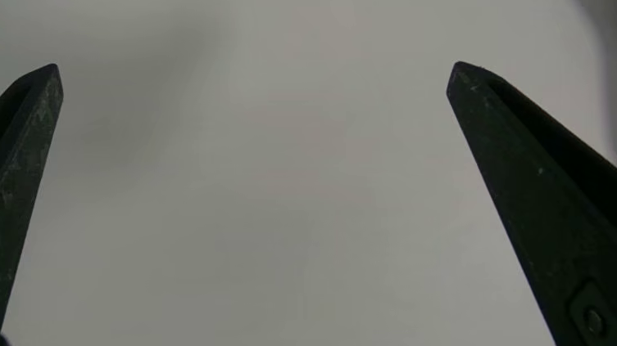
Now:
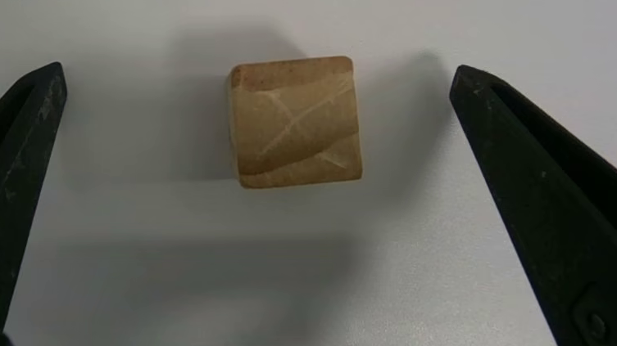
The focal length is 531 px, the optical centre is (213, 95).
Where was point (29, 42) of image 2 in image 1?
out of view
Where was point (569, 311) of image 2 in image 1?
on the gripper
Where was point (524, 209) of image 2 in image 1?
on the gripper
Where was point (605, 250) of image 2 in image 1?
on the gripper
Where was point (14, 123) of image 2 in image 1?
on the gripper
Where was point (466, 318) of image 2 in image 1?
out of view
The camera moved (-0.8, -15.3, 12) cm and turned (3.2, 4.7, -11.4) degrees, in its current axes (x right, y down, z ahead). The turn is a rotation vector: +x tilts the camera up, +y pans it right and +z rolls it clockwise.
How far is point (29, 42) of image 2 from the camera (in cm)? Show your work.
In image 1: out of view, so can't triangulate
Depth ~ 13.8 cm
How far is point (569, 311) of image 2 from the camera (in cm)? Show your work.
In image 1: it moves with the camera, so can't triangulate
Depth ~ 8.3 cm
